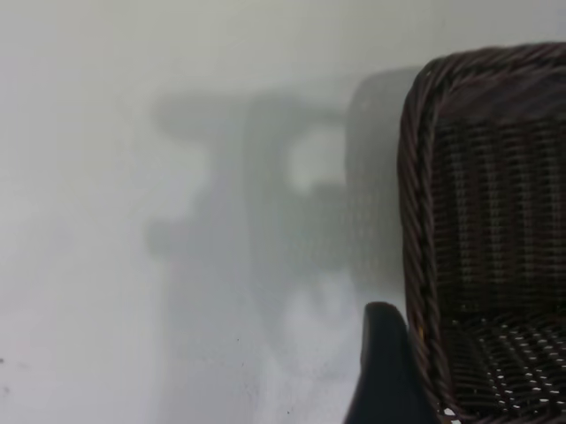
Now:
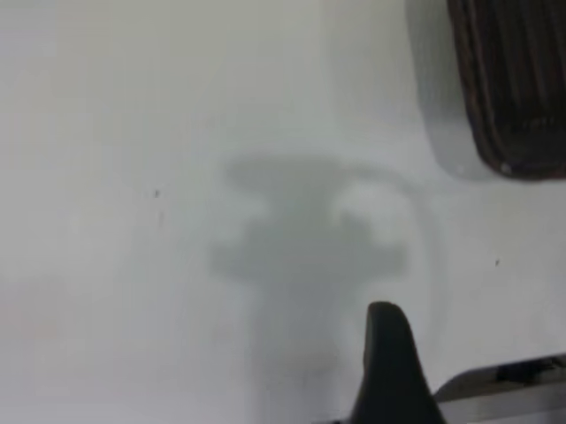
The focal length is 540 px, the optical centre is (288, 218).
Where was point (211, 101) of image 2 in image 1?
[84, 241]
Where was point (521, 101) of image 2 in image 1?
[469, 283]
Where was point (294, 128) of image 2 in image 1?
[191, 284]
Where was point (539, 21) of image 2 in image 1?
[499, 191]
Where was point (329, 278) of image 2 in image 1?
out of view
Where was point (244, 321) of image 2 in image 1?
out of view
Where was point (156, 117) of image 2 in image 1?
[4, 255]
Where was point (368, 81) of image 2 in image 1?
[290, 235]
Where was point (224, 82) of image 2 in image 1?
[103, 218]
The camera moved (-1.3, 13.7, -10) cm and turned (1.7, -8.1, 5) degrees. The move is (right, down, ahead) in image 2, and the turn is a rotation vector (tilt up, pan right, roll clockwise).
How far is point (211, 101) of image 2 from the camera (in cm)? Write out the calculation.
In image 1: (84, 241)
Lens distortion: small
Without the rotation = (84, 241) rotated by (-1.7, 8.1, -5) degrees = (170, 270)
Disparity in y = 270 − 101 = 169 px
Pixels from centre = 270 − 218 = 52 px
Depth = (focal length × move down − pixels from centre × move ahead) ÷ disparity = (540 × 13.7 − 52 × (-10)) ÷ 169 = (7398 − (-520)) ÷ 169 = 7918 ÷ 169 = 46.9 cm
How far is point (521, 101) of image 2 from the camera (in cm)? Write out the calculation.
In image 1: (469, 283)
Lens distortion: small
Without the rotation = (469, 283) rotated by (-1.7, 8.1, -5) degrees = (566, 283)
Disparity in y = 283 − 101 = 182 px
Pixels from centre = 283 − 218 = 65 px
Depth = (focal length × move down − pixels from centre × move ahead) ÷ disparity = (540 × 13.7 − 65 × (-10)) ÷ 182 = (7398 − (-650)) ÷ 182 = 8048 ÷ 182 = 44.2 cm
